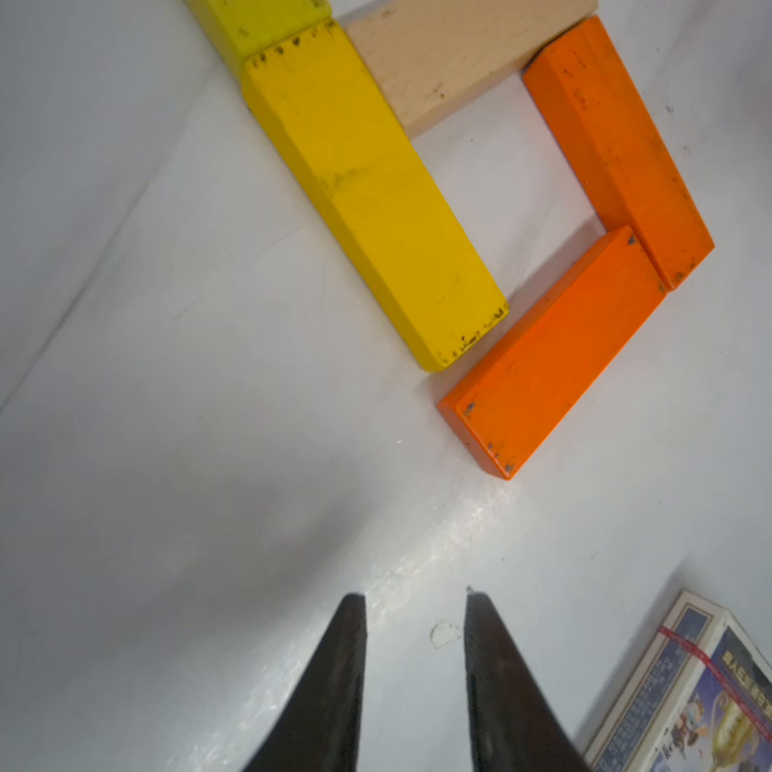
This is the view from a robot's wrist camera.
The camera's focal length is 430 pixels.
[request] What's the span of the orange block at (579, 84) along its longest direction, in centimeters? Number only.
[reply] 8.6
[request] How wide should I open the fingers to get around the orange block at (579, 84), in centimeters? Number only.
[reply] 3.1
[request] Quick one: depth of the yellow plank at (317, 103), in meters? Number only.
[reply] 0.112
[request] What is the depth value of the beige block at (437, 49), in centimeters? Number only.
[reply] 12.5
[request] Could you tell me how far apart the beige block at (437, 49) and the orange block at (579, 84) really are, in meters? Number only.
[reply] 0.050
